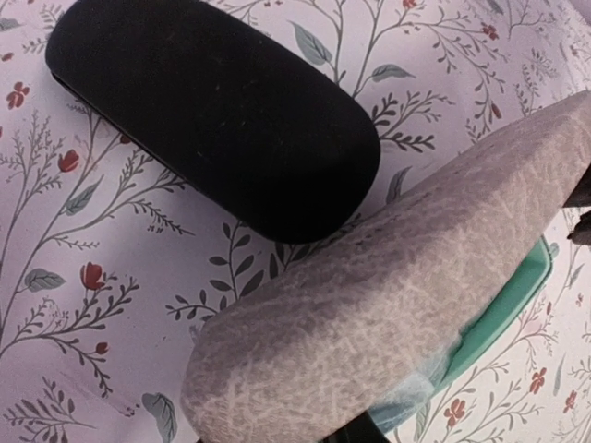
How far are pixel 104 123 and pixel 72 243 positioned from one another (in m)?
0.055

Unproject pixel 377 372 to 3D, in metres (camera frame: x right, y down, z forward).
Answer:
(0.015, 0.028, 0.051)

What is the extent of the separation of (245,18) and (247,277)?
130 mm

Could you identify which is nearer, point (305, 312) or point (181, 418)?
point (305, 312)

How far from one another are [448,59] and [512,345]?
17.5cm

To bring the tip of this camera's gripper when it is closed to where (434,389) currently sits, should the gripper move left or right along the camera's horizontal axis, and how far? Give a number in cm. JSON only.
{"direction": "right", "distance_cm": 6.0}

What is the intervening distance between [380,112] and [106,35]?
5.05 inches

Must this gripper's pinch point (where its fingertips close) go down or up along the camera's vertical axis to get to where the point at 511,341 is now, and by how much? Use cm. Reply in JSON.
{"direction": "down", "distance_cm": 1.9}

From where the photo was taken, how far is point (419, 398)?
107 mm

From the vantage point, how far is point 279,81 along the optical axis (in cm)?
9.8

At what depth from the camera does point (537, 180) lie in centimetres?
6.2

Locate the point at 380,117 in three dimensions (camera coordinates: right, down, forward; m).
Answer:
(0.043, -0.049, 0.145)

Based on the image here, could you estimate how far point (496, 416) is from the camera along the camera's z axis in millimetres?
132

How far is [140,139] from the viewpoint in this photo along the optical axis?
9.5 cm

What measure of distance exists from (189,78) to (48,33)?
4.99 inches

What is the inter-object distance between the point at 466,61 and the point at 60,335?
269 mm

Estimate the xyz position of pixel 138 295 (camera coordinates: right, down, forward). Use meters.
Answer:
(-0.062, 0.032, 0.114)

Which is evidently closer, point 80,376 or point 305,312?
point 305,312

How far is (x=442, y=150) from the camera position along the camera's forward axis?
5.86 inches

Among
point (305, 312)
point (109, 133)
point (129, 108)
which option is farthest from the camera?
point (109, 133)

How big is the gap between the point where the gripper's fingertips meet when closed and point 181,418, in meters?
0.059

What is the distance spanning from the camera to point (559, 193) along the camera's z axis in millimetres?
63

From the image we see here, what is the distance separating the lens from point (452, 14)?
17.3 centimetres

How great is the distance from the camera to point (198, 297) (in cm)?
11.8

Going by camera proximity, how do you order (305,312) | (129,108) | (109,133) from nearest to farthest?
(305,312), (129,108), (109,133)

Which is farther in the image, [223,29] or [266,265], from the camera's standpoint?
[266,265]

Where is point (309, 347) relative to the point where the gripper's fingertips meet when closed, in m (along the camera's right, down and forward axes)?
(0.003, -0.029, -0.043)
